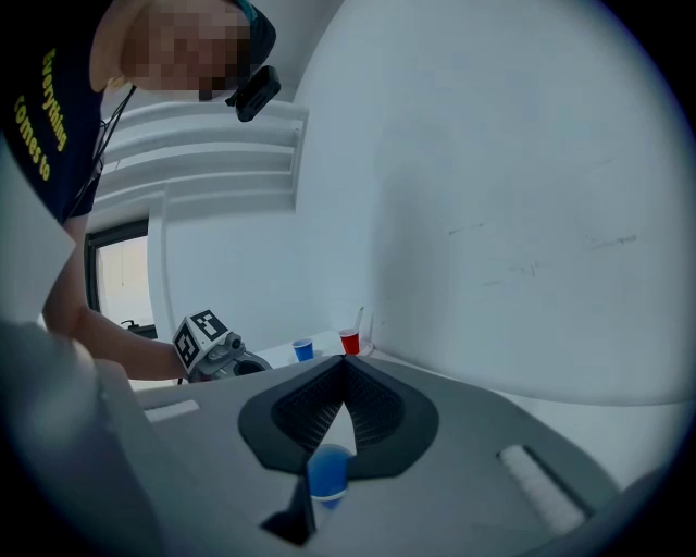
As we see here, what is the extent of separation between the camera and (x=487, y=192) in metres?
0.21

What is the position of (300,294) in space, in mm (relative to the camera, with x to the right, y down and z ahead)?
(-316, 147, 1122)

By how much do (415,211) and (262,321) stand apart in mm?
1056

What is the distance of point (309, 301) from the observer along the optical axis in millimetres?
1113

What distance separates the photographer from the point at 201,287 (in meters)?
0.83

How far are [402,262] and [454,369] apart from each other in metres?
0.28

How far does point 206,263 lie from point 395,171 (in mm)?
1141

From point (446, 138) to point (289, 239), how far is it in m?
1.08

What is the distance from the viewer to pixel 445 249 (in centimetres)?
30.2

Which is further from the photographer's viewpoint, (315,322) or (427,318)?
(315,322)

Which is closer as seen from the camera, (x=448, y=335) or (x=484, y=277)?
(x=484, y=277)

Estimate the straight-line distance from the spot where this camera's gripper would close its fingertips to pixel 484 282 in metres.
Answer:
0.29

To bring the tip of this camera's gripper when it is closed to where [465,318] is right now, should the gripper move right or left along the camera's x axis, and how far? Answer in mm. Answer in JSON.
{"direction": "right", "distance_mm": 245}

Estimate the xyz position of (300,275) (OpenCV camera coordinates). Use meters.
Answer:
(-0.321, 0.018, 1.143)

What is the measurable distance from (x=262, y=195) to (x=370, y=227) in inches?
39.72

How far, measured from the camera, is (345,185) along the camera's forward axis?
560 millimetres

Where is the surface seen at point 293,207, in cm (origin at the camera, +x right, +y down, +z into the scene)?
(-40.2, -50.3, 117.3)

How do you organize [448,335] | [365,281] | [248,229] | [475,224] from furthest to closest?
[248,229] → [365,281] → [448,335] → [475,224]

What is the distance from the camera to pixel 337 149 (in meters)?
0.56

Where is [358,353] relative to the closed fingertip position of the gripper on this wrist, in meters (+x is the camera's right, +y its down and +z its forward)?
(0.049, 0.215, 0.411)

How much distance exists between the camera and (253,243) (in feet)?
3.34

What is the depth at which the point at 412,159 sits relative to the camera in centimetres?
31.8

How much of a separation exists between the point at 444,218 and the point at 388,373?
321mm

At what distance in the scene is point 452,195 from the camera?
0.27m

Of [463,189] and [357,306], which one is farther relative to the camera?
[357,306]

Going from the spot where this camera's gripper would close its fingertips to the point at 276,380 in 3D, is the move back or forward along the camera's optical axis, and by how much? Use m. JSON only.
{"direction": "back", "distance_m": 0.039}

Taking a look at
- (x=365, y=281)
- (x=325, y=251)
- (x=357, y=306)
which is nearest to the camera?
(x=365, y=281)
